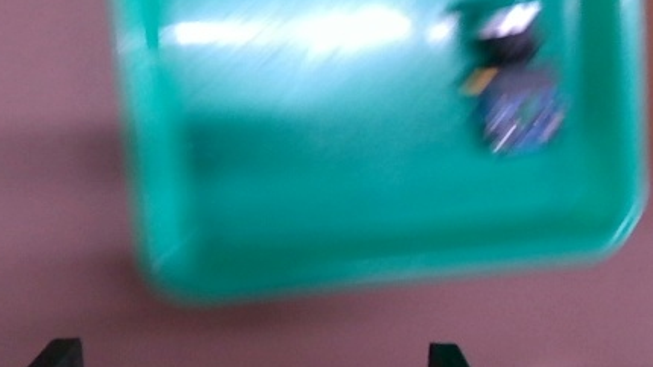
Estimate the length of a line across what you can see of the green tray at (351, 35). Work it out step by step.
Physical size ≈ 25.3 cm
Edges: (117, 40), (640, 31)
Size in pixels = √((640 − 117)² + (40 − 31)²) = 523 px
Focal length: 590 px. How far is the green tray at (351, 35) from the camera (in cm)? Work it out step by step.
Distance = focal length × physical size ÷ size in pixels = 590 × 25.3 ÷ 523 = 28.5 cm
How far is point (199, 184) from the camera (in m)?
0.305
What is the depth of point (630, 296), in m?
0.327
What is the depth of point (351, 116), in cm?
30.7
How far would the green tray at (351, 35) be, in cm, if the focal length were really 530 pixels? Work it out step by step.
Distance = focal length × physical size ÷ size in pixels = 530 × 25.3 ÷ 523 = 25.6 cm
